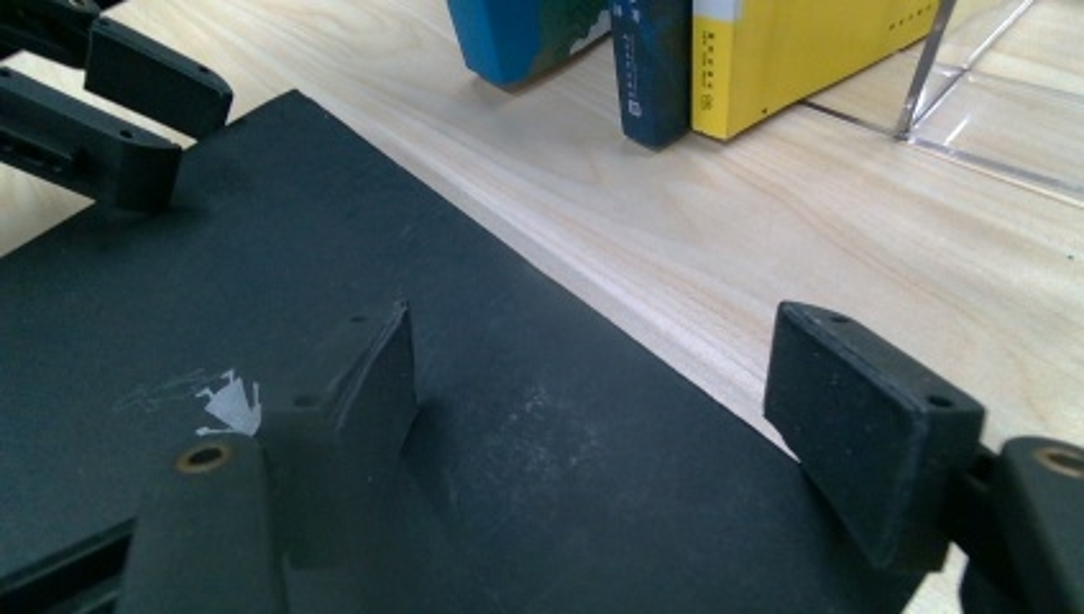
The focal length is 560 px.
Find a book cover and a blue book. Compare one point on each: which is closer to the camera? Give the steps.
Book cover: pixel (655, 129), depth ~ 18.1 cm
Blue book: pixel (520, 37), depth ~ 21.1 cm
Compare the depths: 18.1 < 21.1
Closer to the camera: book cover
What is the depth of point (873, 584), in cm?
7.8
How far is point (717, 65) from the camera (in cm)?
16.5
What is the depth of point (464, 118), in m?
0.222
